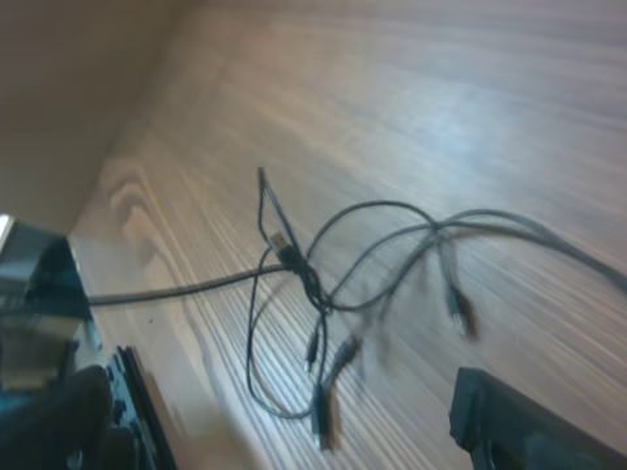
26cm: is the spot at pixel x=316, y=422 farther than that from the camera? Yes.
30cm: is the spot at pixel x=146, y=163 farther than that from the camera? Yes.
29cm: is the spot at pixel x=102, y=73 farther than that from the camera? Yes.
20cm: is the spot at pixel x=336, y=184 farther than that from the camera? Yes.
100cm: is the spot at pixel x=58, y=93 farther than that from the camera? No.
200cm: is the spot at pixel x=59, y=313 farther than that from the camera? Yes.
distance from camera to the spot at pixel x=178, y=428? 45.2cm.
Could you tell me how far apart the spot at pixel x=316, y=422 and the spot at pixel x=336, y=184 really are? 20.2cm.
